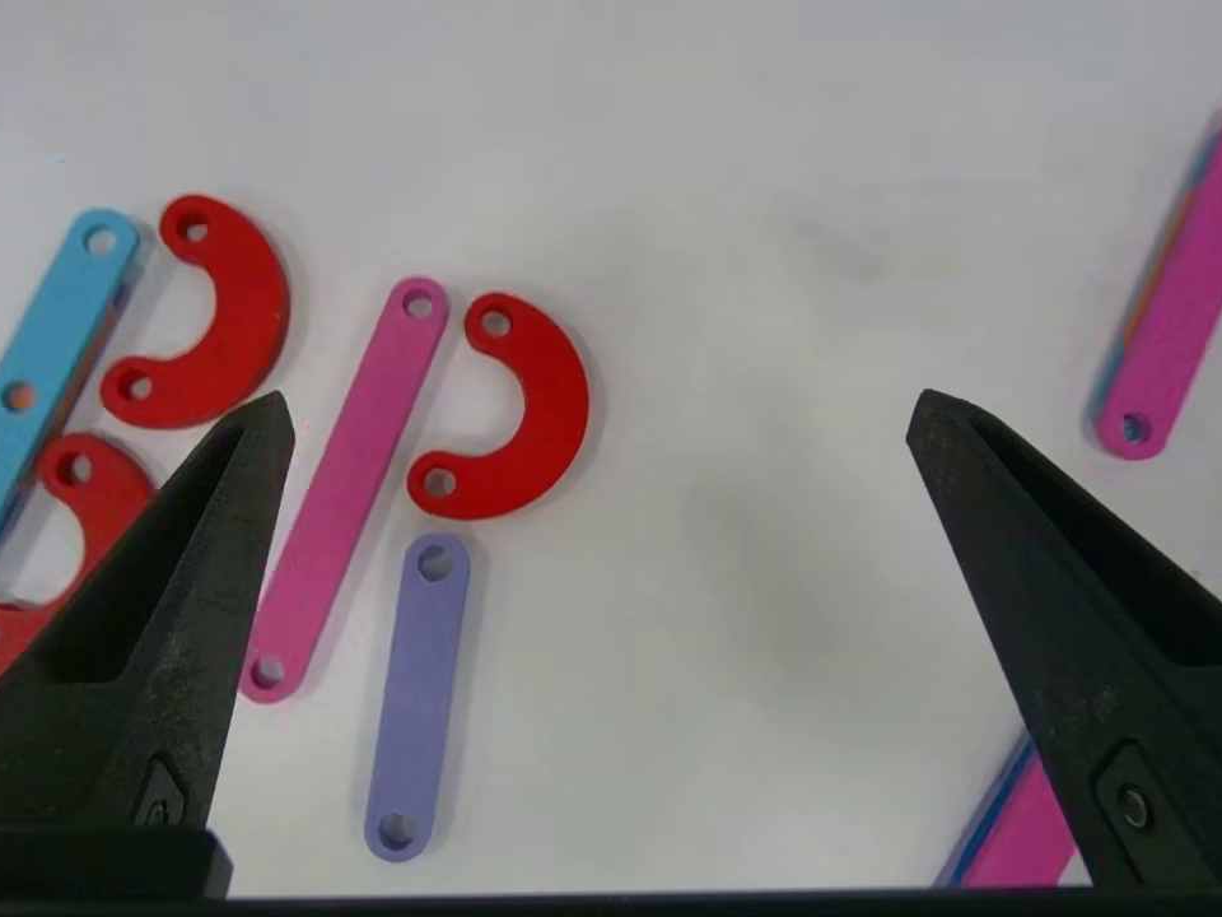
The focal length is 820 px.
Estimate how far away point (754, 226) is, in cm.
26.0
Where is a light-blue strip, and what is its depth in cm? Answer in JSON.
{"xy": [14, 409], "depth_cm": 23.2}
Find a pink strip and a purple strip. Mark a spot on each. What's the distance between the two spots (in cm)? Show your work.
Pink strip: at (351, 490), depth ~ 23.4 cm
Purple strip: at (415, 696), depth ~ 22.4 cm
Gap across the image ~ 5.9 cm
Depth gap = 23.4 - 22.4 = 1.0 cm
Straight-line distance = sqrt(gap across the image**2 + depth gap**2) = sqrt(5.9**2 + 1.0**2) = 6.0 cm
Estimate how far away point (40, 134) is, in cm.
25.8
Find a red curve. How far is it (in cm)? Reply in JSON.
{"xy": [556, 410], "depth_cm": 24.2}
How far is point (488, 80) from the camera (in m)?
0.267
